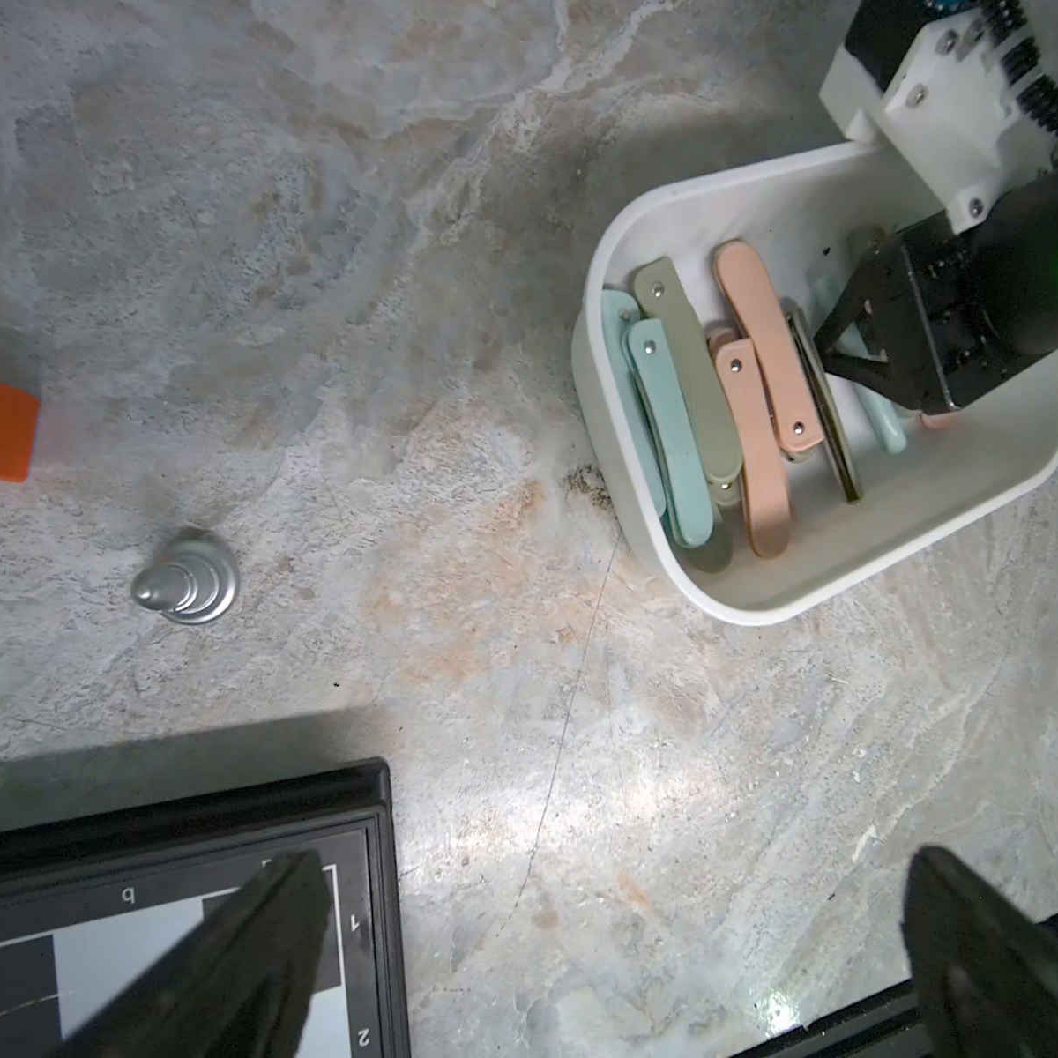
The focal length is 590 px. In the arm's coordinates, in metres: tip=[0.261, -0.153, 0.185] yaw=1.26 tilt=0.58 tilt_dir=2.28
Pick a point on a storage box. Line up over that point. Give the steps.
Storage box: at (780, 596)
Where the gripper would land: (477, 669)
Offset right in the picture ≈ 0.116 m
Offset up in the picture ≈ 0.031 m
Picture right, in the arm's axes = (cos(yaw), sin(yaw)) = (cos(1.26), sin(1.26)) = (0.306, 0.952)
Picture up, in the arm's axes = (-sin(yaw), cos(yaw)) = (-0.952, 0.306)
Move = offset right × picture right + offset up × picture up = 0.116 × (0.306, 0.952) + 0.031 × (-0.952, 0.306) = (0.006, 0.120) m
New position = tip + move = (0.261, -0.153) + (0.006, 0.120) = (0.267, -0.033) m
Distance to move = √(0.006² + 0.120²) = 0.120 m
Already lined up (within 0.02 m)? 0.120 ≥ 0.02, so no
